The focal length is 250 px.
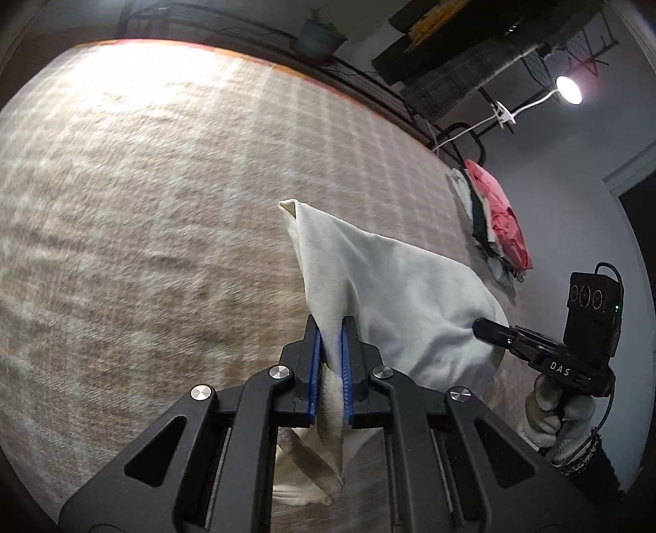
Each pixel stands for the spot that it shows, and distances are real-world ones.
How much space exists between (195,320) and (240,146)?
0.16 m

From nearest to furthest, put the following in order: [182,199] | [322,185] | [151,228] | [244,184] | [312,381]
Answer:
1. [312,381]
2. [151,228]
3. [182,199]
4. [244,184]
5. [322,185]

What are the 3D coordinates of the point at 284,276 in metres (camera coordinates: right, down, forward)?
(-0.034, 0.013, 0.189)

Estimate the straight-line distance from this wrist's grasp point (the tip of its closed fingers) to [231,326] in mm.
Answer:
69

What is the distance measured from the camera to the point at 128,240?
13.2cm

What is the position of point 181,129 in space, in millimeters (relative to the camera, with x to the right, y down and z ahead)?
(-138, -121, 183)

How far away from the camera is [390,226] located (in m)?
0.28

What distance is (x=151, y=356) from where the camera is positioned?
116 millimetres

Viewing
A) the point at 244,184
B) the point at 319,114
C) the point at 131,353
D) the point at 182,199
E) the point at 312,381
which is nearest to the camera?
the point at 312,381

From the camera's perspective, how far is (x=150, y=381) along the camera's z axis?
110 mm

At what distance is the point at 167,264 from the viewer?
144mm

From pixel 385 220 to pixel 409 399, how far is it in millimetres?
238

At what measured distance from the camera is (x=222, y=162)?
196mm

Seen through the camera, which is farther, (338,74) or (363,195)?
(338,74)

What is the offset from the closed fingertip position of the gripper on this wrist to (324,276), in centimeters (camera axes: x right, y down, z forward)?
(-0.2, -2.5, 0.1)

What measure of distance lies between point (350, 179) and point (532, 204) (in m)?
1.23

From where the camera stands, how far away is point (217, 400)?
64 millimetres

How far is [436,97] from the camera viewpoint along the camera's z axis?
1.839 feet

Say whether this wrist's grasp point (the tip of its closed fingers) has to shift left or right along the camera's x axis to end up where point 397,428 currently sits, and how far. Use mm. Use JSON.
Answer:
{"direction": "right", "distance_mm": 18}

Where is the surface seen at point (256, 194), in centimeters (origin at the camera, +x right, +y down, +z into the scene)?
(-6.2, -5.5, 20.4)

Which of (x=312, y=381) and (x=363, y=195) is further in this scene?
(x=363, y=195)

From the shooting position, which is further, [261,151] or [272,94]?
[272,94]

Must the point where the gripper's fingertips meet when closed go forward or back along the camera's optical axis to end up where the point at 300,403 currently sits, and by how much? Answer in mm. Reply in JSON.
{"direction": "back", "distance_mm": 61}

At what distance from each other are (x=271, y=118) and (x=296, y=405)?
282 millimetres

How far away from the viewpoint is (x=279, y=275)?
0.19 m

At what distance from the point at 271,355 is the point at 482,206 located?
46.9cm

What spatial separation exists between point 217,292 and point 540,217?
1375 millimetres
